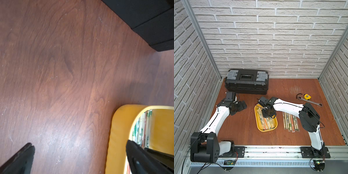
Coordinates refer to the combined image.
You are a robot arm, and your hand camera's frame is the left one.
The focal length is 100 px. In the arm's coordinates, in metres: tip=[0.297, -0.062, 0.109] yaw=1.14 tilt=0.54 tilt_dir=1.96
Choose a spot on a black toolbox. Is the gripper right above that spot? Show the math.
Black toolbox: pixel (162, 22)
Where the gripper would land: (62, 112)
Offset right in the picture ≈ 0.171 m
Offset up in the picture ≈ 0.152 m
Picture right, in the arm's axes = (cos(yaw), sin(yaw)) = (cos(1.14), sin(1.14)) = (0.418, 0.909)
Picture up, in the arm's axes = (-sin(yaw), cos(yaw)) = (-0.909, 0.418)
Move = offset right × picture right + offset up × picture up = 0.171 × (0.418, 0.909) + 0.152 × (-0.909, 0.418) = (-0.067, 0.219) m
Target = tip + move = (0.297, -0.062) + (-0.067, 0.219) = (0.230, 0.157) m
Length of the move = √((-0.067)² + 0.219²) = 0.229 m
Lined up (within 0.02 m)? 0.229 ≥ 0.02, so no
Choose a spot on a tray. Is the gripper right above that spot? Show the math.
Tray: pixel (117, 128)
Where the gripper would land: (62, 112)
Offset right in the picture ≈ 0.108 m
Offset up in the picture ≈ -0.036 m
Picture right, in the arm's axes = (cos(yaw), sin(yaw)) = (cos(1.14), sin(1.14)) = (0.418, 0.909)
Picture up, in the arm's axes = (-sin(yaw), cos(yaw)) = (-0.909, 0.418)
Move = offset right × picture right + offset up × picture up = 0.108 × (0.418, 0.909) + (-0.036) × (-0.909, 0.418) = (0.078, 0.083) m
Target = tip + move = (0.297, -0.062) + (0.078, 0.083) = (0.375, 0.021) m
Length of the move = √(0.078² + 0.083²) = 0.114 m
Lined up (within 0.02 m)? 0.114 ≥ 0.02, so no
